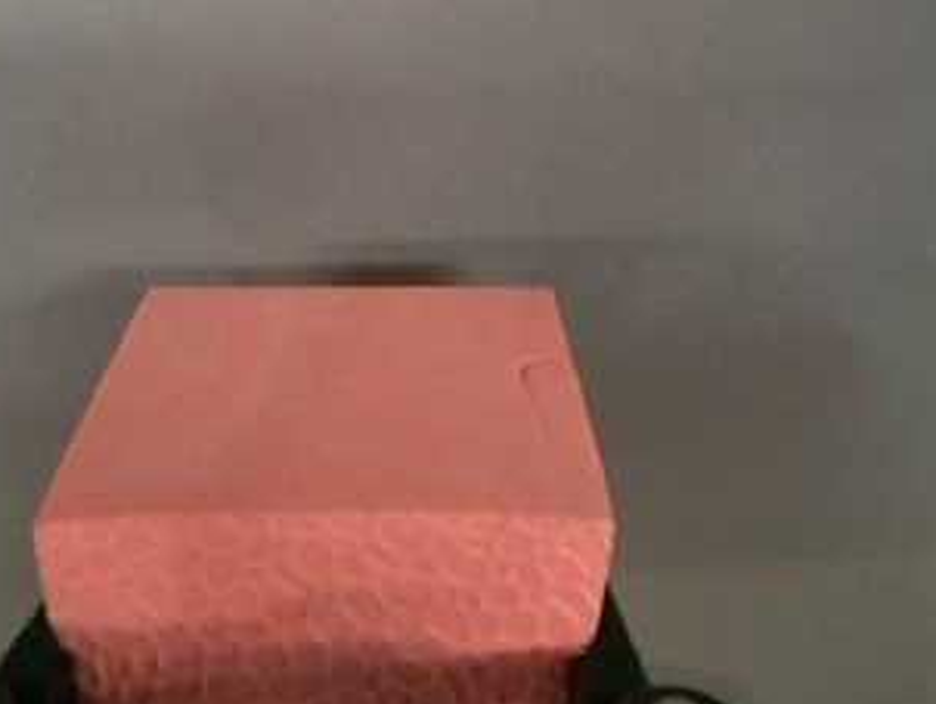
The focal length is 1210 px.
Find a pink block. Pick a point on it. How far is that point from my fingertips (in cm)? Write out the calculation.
Where the fingertips would meet: pixel (340, 638), depth ≈ 16.4 cm
Pink block: pixel (326, 519), depth ≈ 12.2 cm
Forward = object depth − fingertip depth = 12.2 − 16.4 = -4.2 cm
Right of the fingertips ≈ 0.1 cm
Down from the fingertips ≈ -2.8 cm
Distance = √(forward² + right² + down²) = √((-4.2)² + 0.1² + (-2.8)²) = 5.0 cm
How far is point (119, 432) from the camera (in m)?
0.138
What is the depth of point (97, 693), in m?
0.127
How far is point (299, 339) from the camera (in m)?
0.161
